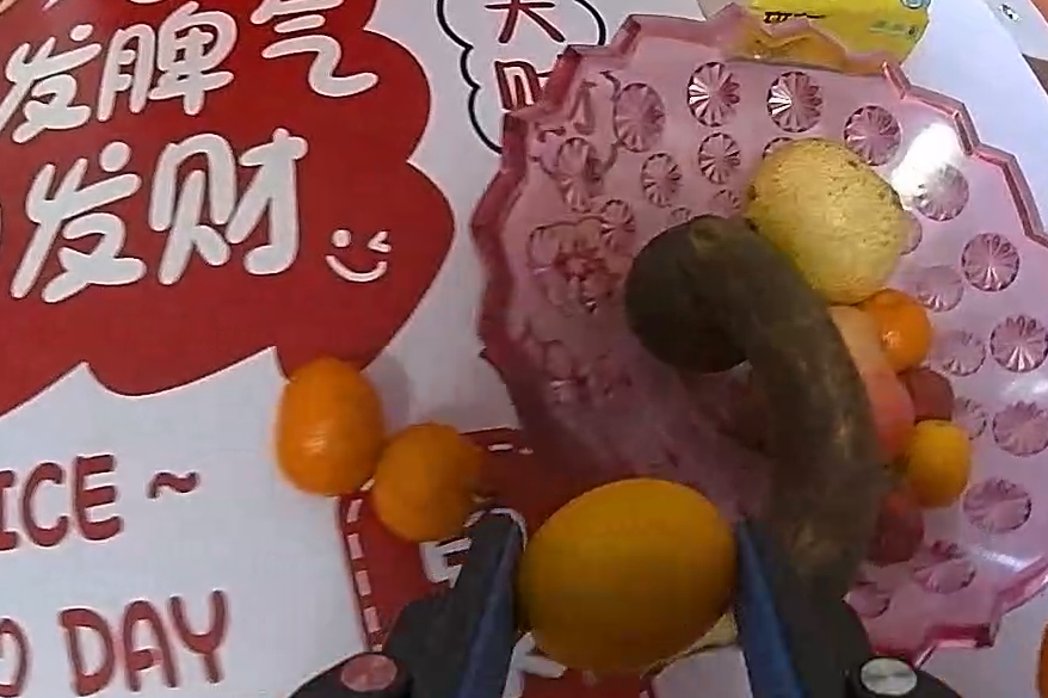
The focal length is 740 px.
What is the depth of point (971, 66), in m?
0.462
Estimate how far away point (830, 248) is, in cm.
27.6
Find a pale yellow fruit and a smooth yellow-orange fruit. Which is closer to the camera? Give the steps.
Pale yellow fruit: at (831, 226), depth: about 27.3 cm
Smooth yellow-orange fruit: at (628, 578), depth: about 10.7 cm
Compare the depths: 10.7 < 27.3
Answer: smooth yellow-orange fruit
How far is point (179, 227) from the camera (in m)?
0.267
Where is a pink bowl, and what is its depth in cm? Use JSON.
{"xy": [1040, 309], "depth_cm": 30.6}
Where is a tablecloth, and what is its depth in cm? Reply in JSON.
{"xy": [168, 595], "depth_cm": 21.5}
